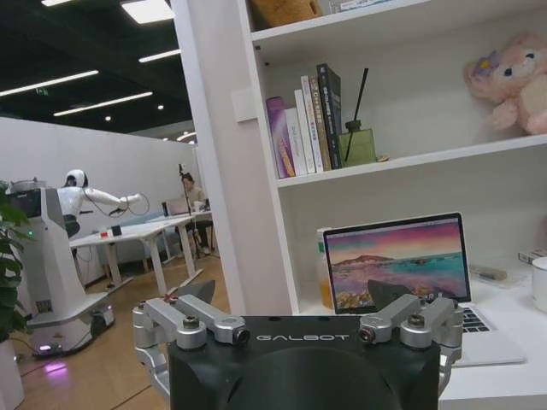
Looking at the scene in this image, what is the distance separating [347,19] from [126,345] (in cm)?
260.9

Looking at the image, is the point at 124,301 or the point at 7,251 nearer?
the point at 7,251

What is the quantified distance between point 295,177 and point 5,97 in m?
6.83

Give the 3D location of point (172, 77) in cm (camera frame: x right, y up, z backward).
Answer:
(-168.2, 216.8, -545.0)

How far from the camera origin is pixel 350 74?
97.4 cm

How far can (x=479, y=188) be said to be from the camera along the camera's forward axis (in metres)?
0.97

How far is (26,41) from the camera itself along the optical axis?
15.115ft

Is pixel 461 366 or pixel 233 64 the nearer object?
pixel 461 366

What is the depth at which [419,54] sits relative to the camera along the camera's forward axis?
94.1 cm

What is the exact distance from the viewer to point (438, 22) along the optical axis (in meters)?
0.85

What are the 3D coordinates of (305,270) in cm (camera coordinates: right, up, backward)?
(9.7, -19.3, -107.5)

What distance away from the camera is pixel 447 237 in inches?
28.39

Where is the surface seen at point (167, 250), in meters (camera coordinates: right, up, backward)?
(-1.632, -0.620, -5.100)

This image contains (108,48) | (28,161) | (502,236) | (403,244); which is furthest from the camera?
(108,48)

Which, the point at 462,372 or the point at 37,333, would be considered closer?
the point at 462,372

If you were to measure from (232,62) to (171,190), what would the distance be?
196.47 inches

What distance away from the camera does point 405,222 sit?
0.73 m

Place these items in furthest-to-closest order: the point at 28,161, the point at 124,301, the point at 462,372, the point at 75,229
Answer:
1. the point at 28,161
2. the point at 124,301
3. the point at 75,229
4. the point at 462,372

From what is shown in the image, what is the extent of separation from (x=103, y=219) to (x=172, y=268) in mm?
1098

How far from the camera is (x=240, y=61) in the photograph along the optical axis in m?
1.02

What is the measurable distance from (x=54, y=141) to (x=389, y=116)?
4455mm

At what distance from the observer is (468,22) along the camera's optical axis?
0.89m

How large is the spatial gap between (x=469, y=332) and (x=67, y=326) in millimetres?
2733
